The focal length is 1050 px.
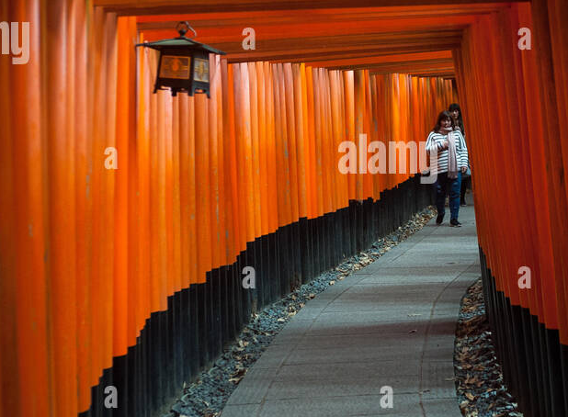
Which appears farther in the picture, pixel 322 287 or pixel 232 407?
pixel 322 287

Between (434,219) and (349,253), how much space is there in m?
6.10

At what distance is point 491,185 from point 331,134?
6.61 metres

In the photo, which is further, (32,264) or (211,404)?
(211,404)

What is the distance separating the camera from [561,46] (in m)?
5.68

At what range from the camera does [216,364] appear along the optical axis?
9.53m

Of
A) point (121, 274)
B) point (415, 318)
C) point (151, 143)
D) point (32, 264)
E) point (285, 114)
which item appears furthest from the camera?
point (285, 114)

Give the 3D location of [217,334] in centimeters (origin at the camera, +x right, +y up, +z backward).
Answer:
(-61, -116, -976)

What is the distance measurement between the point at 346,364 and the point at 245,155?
116 inches

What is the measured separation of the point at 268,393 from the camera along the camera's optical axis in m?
8.20

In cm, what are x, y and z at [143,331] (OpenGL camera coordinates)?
(-93, -82, -714)

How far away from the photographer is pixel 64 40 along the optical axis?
4807mm

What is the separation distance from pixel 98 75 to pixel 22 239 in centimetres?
209

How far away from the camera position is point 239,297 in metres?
10.7

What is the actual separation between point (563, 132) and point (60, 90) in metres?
2.76

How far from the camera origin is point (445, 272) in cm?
1387

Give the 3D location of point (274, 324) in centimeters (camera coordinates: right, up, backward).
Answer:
(-10, -122, -1107)

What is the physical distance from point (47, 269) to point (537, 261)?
3.58 m

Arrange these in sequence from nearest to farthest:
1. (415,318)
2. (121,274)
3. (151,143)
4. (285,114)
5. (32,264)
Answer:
(32,264) < (121,274) < (151,143) < (415,318) < (285,114)

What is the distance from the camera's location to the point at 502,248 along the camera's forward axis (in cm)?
811

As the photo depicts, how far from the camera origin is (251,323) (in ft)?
36.1

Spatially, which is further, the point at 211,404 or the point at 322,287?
the point at 322,287

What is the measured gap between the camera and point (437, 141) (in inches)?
714
